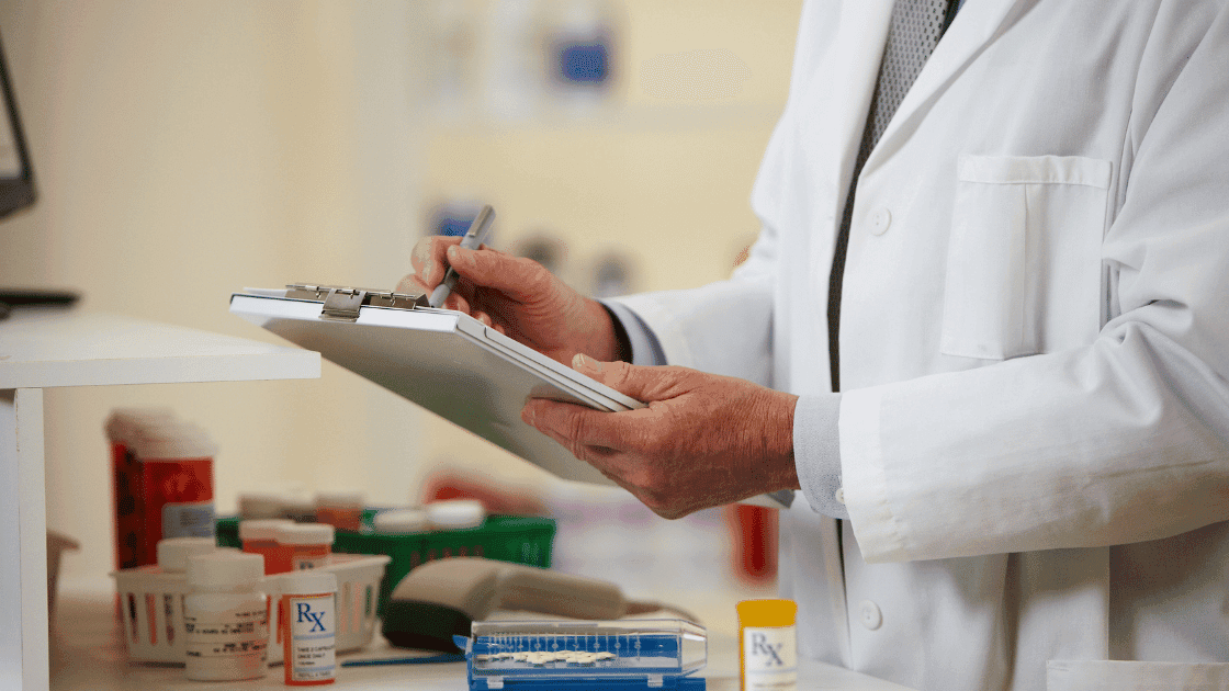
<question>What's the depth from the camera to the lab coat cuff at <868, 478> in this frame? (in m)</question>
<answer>Around 0.989 meters</answer>
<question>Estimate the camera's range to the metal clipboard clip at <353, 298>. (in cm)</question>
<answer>Around 91.9 centimeters</answer>
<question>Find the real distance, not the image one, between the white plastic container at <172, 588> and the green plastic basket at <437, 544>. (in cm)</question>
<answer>Around 22.2 centimeters</answer>
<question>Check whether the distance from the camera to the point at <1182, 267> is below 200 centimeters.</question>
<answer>Yes</answer>
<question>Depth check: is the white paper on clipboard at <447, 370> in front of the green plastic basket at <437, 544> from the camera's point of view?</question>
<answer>Yes</answer>
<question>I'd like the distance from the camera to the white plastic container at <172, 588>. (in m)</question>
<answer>Around 1.081 meters</answer>
